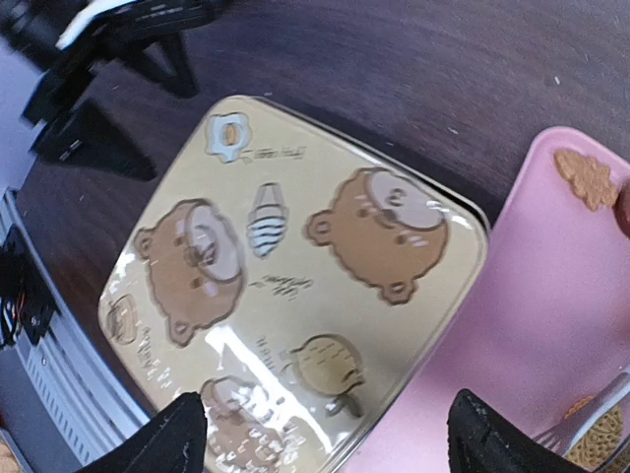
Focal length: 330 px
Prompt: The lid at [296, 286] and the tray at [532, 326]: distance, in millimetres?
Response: 146 mm.

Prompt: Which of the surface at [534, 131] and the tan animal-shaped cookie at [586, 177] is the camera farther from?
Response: The surface at [534, 131].

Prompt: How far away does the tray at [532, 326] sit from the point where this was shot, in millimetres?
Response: 172 mm.

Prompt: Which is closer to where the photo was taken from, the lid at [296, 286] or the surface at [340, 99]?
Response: The lid at [296, 286].

